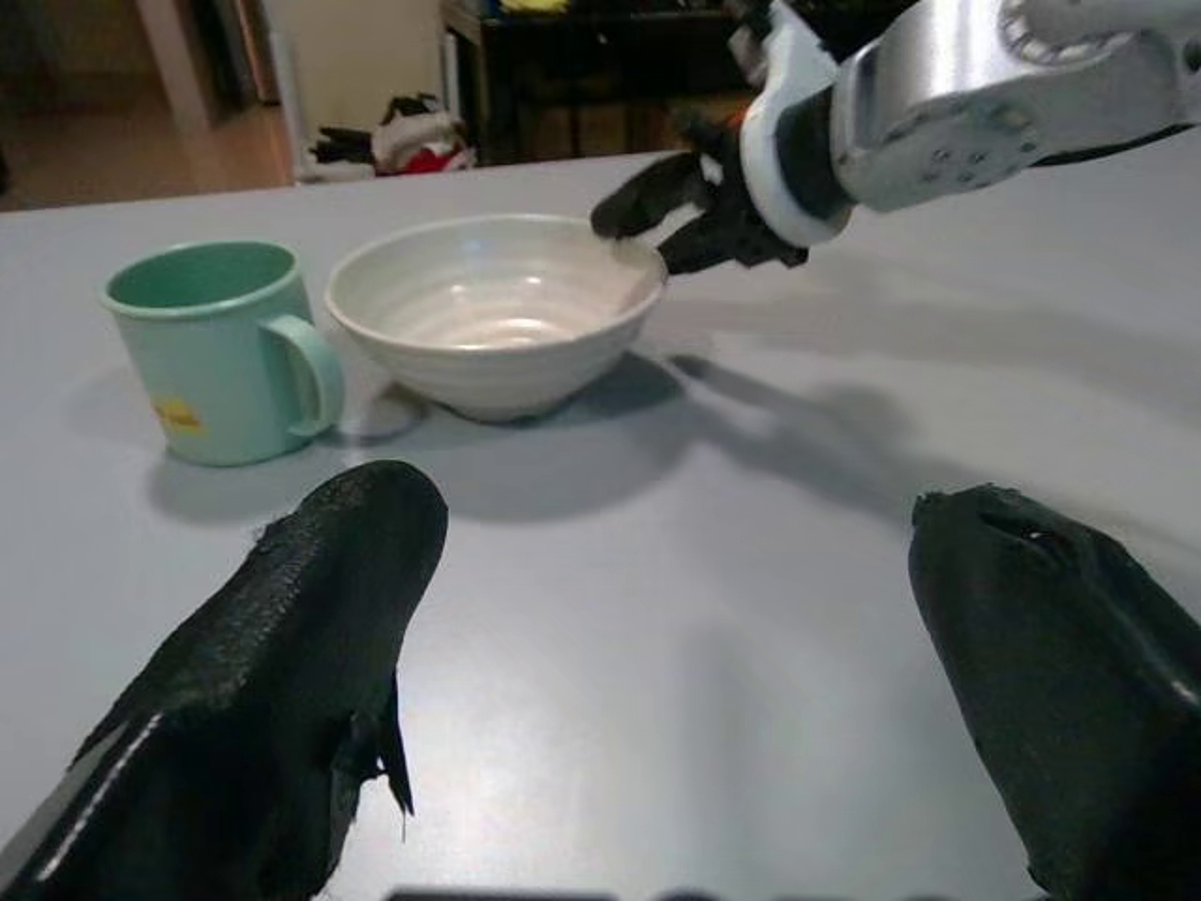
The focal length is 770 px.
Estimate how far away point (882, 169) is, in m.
0.266
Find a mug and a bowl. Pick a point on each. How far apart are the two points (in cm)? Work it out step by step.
Mug: pixel (218, 348), depth ≈ 30.1 cm
Bowl: pixel (492, 310), depth ≈ 41.0 cm
Gap across the image ≈ 9.9 cm
Depth gap = 41.0 − 30.1 = 10.9 cm
Distance = √(gap across the image² + depth gap²) = √(9.9² + 10.9²) = 14.7 cm
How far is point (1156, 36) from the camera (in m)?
0.204
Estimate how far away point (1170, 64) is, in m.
0.209
